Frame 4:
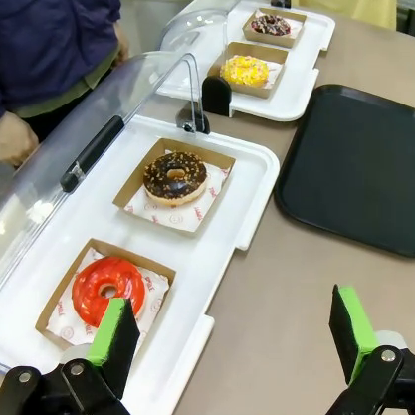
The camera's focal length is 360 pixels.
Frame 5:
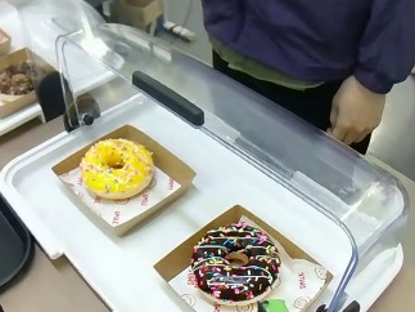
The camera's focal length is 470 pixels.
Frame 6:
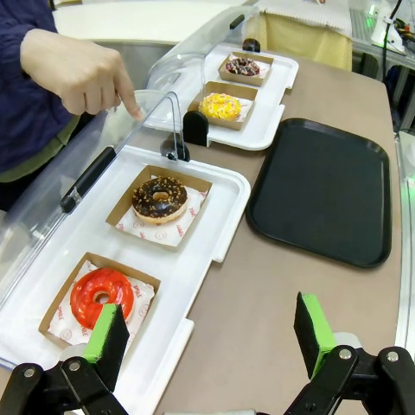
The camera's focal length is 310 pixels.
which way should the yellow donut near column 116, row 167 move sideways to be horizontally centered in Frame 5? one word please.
right

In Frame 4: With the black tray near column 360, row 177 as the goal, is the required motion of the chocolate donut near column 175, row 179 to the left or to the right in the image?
right

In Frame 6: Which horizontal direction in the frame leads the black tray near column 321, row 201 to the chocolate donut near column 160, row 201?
left

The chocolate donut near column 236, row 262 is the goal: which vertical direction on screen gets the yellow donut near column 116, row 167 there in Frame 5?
down

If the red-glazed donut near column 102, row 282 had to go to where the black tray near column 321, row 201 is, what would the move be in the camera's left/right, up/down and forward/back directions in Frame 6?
right 36.1cm; up 11.9cm; forward 11.3cm

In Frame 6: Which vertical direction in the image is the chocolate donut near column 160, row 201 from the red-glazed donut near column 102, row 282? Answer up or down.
up

